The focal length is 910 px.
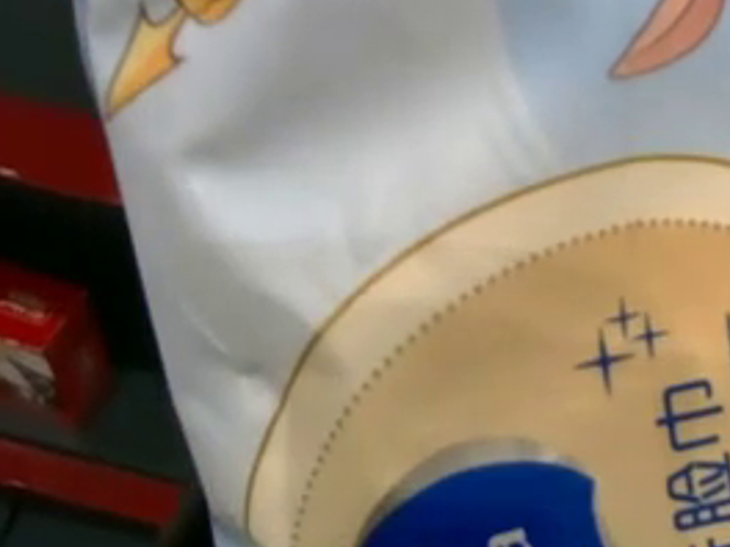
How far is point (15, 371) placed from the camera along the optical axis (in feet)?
2.49

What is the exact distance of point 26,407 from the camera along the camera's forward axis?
0.80 meters

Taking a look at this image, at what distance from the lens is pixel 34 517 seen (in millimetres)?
1147

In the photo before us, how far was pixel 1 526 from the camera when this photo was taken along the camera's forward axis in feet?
3.73

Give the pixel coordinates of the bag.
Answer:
[604,407]

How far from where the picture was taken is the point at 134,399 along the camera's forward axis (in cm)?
82.6

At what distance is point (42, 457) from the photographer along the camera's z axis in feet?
2.63

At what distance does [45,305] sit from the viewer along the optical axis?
740 mm
